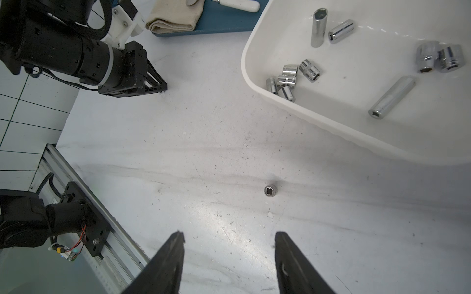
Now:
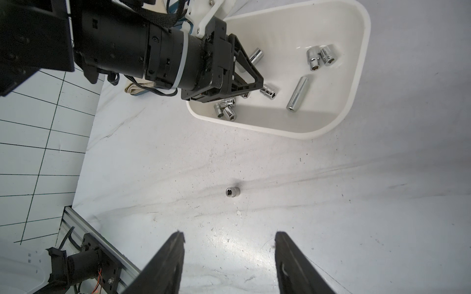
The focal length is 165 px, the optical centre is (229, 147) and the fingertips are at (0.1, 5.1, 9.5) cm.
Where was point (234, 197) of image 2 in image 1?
[268, 196]
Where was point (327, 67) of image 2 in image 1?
[440, 74]
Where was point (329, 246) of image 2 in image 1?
[379, 286]
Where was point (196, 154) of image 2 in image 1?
[228, 131]
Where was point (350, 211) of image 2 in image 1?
[418, 255]
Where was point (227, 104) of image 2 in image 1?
[287, 84]
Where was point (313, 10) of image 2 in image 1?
out of view
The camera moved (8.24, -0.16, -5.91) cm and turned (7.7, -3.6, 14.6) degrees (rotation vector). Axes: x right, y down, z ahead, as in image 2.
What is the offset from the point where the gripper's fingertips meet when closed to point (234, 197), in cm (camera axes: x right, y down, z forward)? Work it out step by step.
In image 1: (268, 196)
Lens distortion: small
Corrected for the turn = (268, 196) rotated by (-7.7, 3.6, -14.6) degrees = (296, 208)
Parallax in x = 296 − 234 = 62 px
Pixels from centre = 296 − 229 = 67 px
Depth = (focal length × move right − pixels from centre × move ahead) / parallax = (165 × 8.24 − 67 × (-5.91)) / 62 = (1359.6 − (-395.97)) / 62 = 1755.57 / 62 = 28.3 cm
Right of the camera ≈ 0.8 cm
Down from the camera ≈ 8.1 cm
From the fingertips = (right, down, depth) − fingertips = (0.8, 8.1, 28.3) − (0.1, 5.1, 9.5) = (0.7, 3.0, 18.8) cm
Would the fingertips close on that exact spot? no
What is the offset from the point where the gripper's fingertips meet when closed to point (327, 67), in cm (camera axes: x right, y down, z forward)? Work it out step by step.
In image 1: (440, 74)
Lens distortion: small
Corrected for the turn = (440, 74) rotated by (-7.7, 3.6, -14.6) degrees = (429, 43)
Parallax in x = 429 − 327 = 102 px
Pixels from centre = 429 − 229 = 200 px
Depth = (focal length × move right − pixels from centre × move ahead) / parallax = (165 × 8.24 − 200 × (-5.91)) / 102 = (1359.6 − (-1182)) / 102 = 2541.6 / 102 = 24.9 cm
Right of the camera ≈ 14.8 cm
Down from the camera ≈ -11.2 cm
From the fingertips = (right, down, depth) − fingertips = (14.8, -11.2, 24.9) − (0.1, 5.1, 9.5) = (14.7, -16.3, 15.4) cm
Would the fingertips close on that exact spot? no
